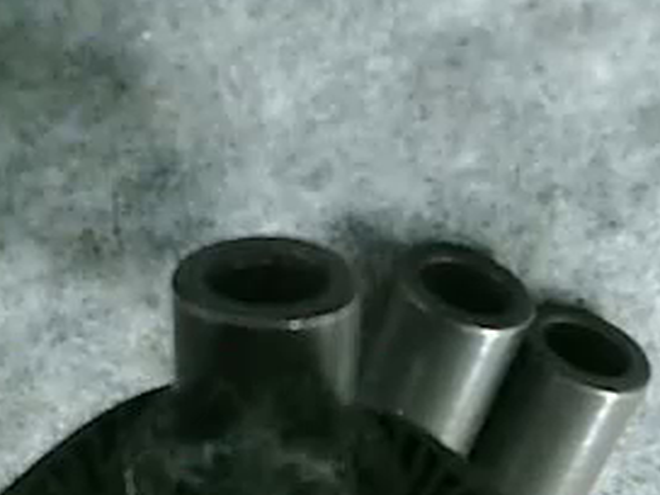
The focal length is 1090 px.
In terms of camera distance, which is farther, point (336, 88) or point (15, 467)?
point (15, 467)

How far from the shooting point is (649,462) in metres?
0.162

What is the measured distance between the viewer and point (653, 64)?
0.128m

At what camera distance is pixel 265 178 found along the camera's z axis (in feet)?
0.446

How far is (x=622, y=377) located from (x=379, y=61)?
5.0 centimetres

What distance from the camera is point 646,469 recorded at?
163mm

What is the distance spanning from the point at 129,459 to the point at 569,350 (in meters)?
0.063

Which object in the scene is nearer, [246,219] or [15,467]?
[246,219]

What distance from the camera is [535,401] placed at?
0.138m

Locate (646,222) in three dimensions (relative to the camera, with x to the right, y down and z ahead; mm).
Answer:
(40, -3, 140)

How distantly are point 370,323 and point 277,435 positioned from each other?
4.7 cm

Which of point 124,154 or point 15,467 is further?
point 15,467

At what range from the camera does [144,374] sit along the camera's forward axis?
152 millimetres

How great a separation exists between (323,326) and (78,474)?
0.028 meters

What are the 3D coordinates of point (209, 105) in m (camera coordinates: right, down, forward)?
(-0.014, -0.017, 0.130)

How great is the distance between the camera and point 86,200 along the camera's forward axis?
137 mm

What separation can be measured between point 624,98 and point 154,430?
6.7cm

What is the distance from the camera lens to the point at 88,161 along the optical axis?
13.4 cm

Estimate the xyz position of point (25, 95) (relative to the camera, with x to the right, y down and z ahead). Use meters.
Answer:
(-0.036, -0.018, 0.129)

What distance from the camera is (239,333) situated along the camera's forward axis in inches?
3.85

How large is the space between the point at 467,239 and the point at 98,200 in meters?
0.047
